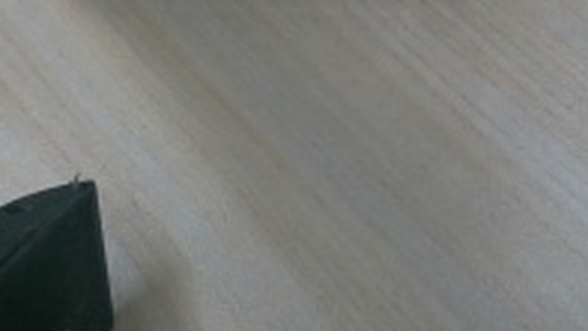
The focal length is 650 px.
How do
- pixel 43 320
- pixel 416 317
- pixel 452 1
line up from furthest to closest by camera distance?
pixel 452 1 > pixel 416 317 > pixel 43 320

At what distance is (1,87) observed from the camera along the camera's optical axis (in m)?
0.12

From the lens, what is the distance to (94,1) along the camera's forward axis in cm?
12.8

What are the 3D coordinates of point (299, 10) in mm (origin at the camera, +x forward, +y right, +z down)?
(123, 1, -29)

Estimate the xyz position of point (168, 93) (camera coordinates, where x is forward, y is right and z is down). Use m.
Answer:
(0.118, -0.022, -0.013)

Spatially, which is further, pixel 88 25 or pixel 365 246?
pixel 88 25

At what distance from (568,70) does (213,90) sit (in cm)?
6.4

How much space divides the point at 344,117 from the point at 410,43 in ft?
0.07

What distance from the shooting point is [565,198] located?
0.335 feet

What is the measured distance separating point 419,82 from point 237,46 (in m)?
0.03

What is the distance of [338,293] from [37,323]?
44 mm

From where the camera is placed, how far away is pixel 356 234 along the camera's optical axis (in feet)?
0.34

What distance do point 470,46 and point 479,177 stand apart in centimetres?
2.7

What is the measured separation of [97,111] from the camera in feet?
0.38

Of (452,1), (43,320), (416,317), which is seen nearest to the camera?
(43,320)

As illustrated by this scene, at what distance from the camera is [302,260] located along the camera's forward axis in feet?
0.33

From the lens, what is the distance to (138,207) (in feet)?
0.36

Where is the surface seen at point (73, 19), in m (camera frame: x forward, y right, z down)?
(0.127, -0.041, -0.028)

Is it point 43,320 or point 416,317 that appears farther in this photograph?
point 416,317

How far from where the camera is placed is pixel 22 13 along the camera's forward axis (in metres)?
0.13

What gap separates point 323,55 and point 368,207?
0.102 feet

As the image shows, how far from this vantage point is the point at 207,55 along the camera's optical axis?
121 mm

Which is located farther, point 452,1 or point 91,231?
point 452,1
